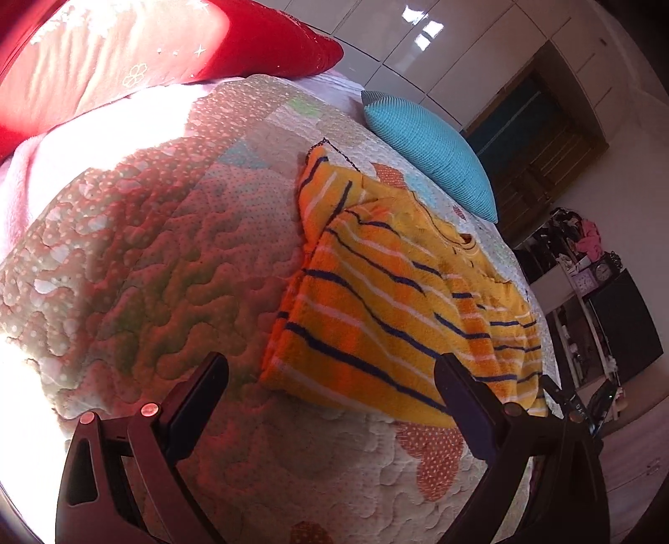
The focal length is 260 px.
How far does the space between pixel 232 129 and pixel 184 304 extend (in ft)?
0.682

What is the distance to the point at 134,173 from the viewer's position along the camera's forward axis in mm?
139

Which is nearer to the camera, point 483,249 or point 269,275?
point 269,275

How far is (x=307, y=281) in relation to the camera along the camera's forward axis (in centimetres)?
14.9

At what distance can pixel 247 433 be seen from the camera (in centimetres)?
10.7

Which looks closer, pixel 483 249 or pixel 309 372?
pixel 309 372

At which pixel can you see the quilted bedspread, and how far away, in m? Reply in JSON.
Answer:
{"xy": [167, 250], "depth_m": 0.132}

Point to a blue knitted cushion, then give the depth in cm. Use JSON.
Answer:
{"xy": [435, 154], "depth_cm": 47.9}

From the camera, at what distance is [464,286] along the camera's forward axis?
23.1 centimetres

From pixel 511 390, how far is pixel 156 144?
0.386 m

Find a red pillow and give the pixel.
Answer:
[126,55]

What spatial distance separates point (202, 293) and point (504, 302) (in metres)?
0.365

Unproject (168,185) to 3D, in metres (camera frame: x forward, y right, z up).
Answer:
(0.153, -0.120, 0.070)

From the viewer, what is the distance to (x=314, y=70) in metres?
0.568

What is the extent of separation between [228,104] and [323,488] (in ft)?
1.326

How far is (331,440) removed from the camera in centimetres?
12.7

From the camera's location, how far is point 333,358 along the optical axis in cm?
13.1

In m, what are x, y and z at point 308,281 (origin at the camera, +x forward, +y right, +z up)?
(0.149, -0.013, 0.000)

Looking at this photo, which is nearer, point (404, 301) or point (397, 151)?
point (404, 301)

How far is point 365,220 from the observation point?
218 mm

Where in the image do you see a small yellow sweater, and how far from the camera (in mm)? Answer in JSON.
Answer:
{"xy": [389, 301], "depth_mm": 171}
